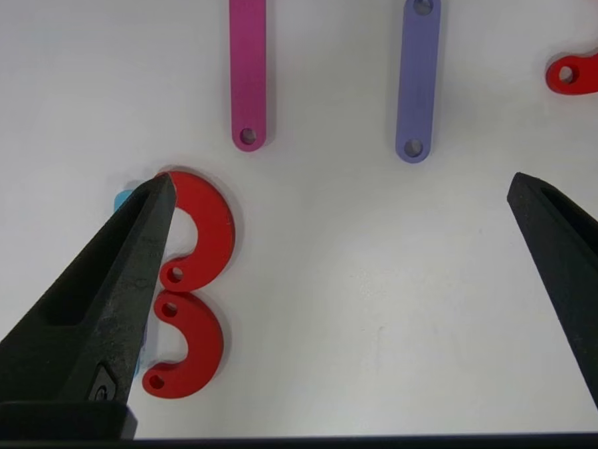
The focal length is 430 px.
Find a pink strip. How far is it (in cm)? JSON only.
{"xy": [244, 124], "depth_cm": 23.2}
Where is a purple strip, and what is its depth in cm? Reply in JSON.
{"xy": [421, 14], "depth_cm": 22.1}
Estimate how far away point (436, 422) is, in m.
0.265
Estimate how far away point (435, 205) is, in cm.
24.1
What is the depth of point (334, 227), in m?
0.247
